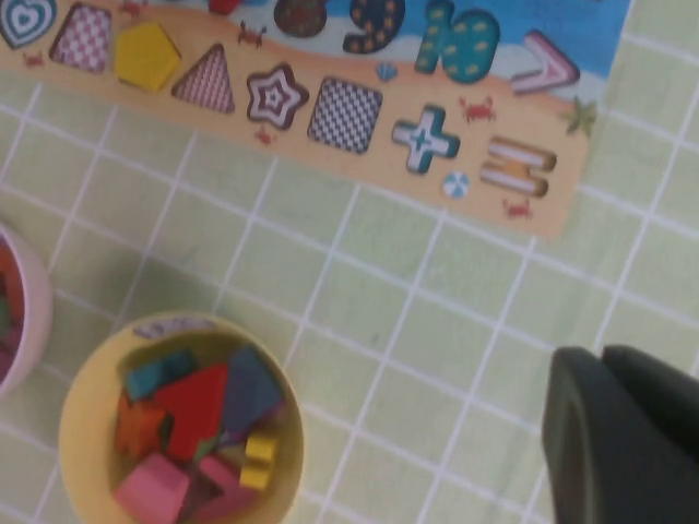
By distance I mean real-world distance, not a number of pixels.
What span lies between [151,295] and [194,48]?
0.444ft

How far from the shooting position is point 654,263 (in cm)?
32.7

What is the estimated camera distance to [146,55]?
1.178 feet

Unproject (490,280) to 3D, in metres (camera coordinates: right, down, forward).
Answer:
(0.076, 0.005, 0.337)

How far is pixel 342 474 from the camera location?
342 millimetres

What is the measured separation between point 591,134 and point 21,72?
310 millimetres

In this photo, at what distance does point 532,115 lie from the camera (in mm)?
337

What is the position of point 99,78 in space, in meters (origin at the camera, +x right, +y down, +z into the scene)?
(-0.132, -0.105, 0.365)

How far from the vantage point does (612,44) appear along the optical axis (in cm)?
33.1

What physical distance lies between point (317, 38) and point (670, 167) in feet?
0.621

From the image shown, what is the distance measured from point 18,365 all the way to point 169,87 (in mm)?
164

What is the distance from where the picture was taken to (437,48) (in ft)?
1.114

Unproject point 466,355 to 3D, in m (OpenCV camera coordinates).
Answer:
(0.064, 0.044, 0.337)

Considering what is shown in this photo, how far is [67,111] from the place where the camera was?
0.367 metres

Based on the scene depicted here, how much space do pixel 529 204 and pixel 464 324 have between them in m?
0.069

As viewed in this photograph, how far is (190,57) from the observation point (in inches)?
14.11

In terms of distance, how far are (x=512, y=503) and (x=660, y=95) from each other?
8.46 inches

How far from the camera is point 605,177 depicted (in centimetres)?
33.0
